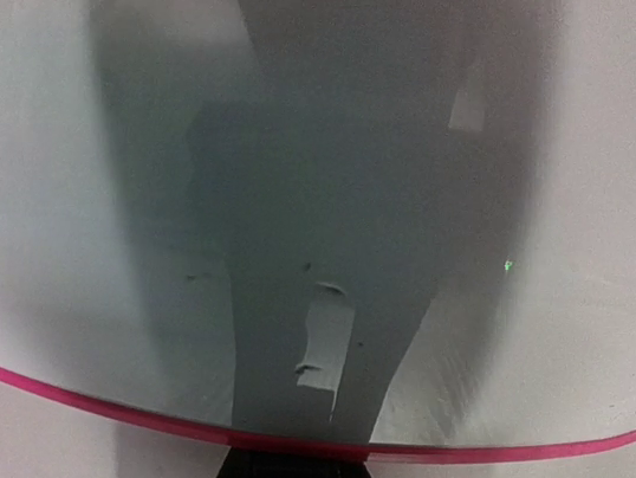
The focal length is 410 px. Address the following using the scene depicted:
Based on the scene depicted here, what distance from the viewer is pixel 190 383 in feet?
0.290

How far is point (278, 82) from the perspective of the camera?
74 mm

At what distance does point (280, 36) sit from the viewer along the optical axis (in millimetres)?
72

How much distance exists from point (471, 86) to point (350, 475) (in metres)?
0.081

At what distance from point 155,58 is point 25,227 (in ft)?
0.192

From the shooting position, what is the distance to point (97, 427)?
0.094 metres

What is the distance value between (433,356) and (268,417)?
4.0 centimetres

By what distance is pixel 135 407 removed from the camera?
0.092m

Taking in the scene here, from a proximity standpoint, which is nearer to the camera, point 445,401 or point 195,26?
point 195,26

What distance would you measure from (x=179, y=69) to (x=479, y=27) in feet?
0.202

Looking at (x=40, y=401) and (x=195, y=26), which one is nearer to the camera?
(x=195, y=26)

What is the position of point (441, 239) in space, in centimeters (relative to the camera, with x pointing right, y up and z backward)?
(2.6, 0.0, -8.4)

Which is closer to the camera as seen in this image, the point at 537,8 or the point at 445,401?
the point at 537,8

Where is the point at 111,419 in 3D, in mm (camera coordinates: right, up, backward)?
(-56, -50, -95)

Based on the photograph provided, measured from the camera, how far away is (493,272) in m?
0.089

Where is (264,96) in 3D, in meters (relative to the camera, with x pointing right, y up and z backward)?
(-0.010, 0.028, -0.075)

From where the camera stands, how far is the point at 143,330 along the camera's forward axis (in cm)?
8.9

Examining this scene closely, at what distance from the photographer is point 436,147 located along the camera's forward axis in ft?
0.260

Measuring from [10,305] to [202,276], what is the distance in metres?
0.061

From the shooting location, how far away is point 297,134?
0.077m

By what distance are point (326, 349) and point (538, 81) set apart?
0.244 feet
